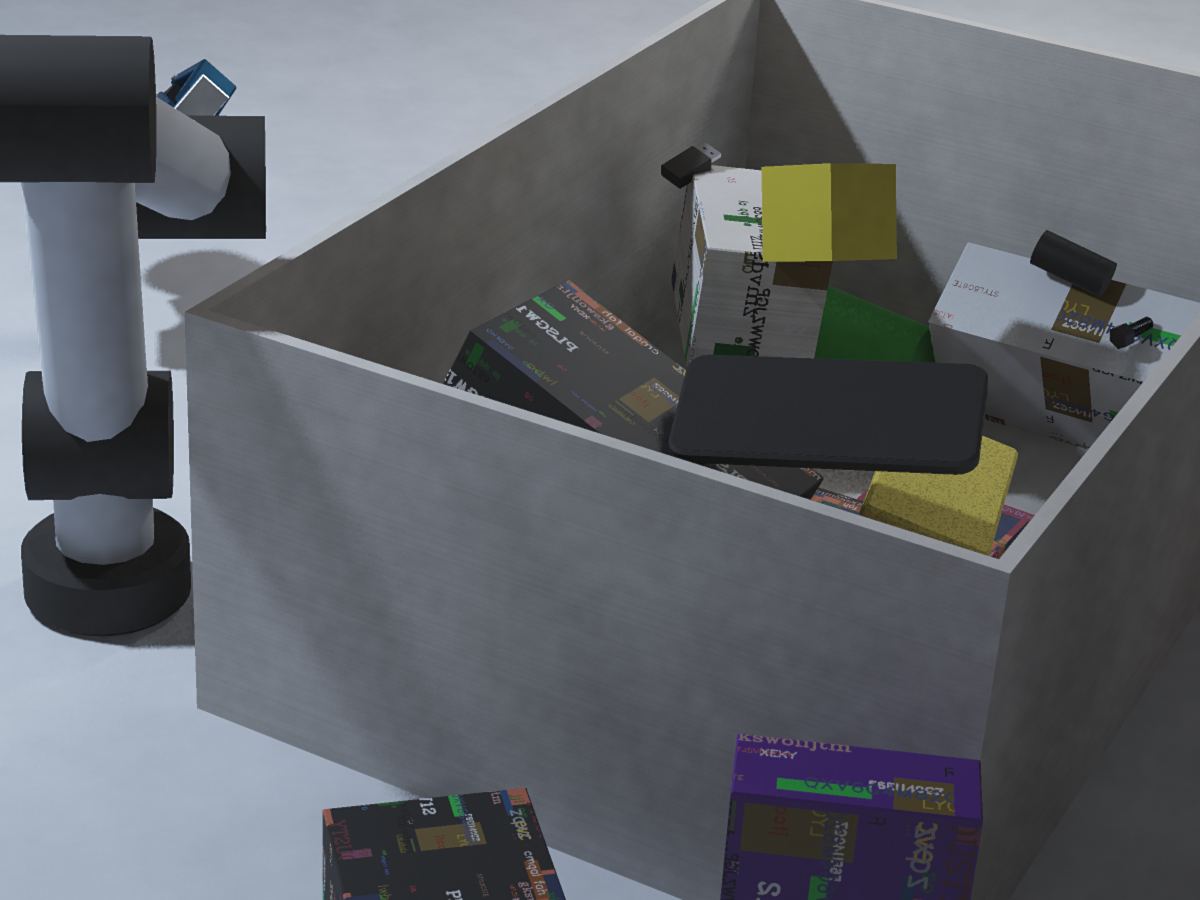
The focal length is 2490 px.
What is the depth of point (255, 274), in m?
1.17
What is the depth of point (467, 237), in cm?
133.6
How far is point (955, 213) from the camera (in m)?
1.59
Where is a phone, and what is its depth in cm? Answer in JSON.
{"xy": [831, 414], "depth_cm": 118.3}
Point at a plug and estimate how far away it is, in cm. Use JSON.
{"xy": [689, 164], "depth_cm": 146.4}
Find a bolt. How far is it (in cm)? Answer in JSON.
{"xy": [1128, 332], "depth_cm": 142.5}
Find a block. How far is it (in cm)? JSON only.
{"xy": [829, 212], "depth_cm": 133.0}
